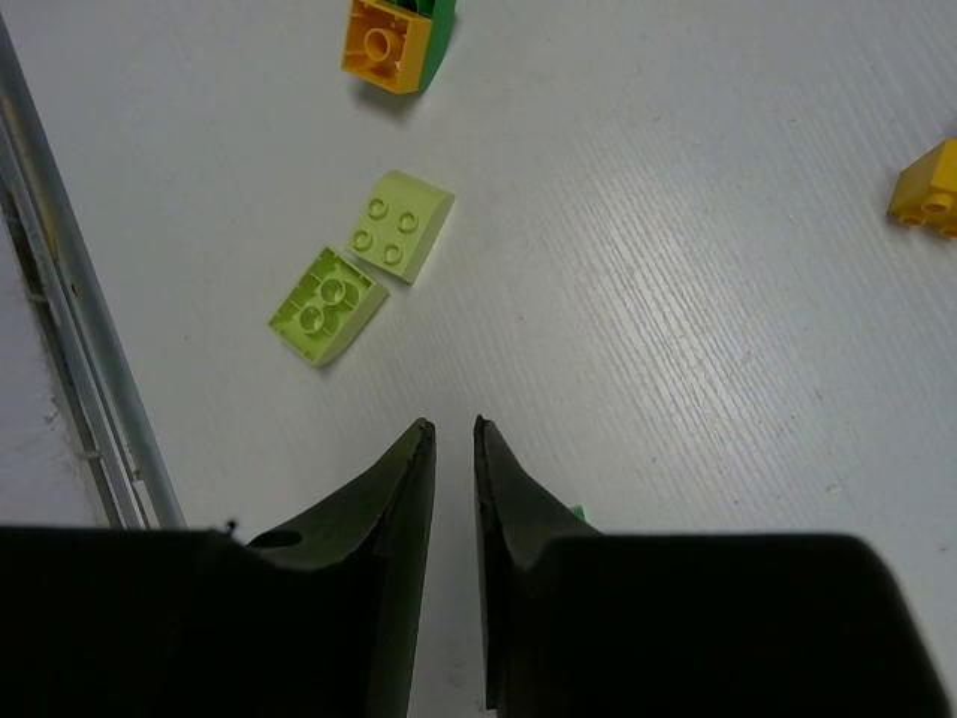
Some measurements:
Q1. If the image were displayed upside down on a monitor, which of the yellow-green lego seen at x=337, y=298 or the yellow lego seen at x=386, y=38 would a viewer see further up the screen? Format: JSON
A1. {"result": "the yellow-green lego"}

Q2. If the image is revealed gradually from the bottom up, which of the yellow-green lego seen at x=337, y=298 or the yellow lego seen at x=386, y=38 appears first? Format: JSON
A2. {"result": "the yellow-green lego"}

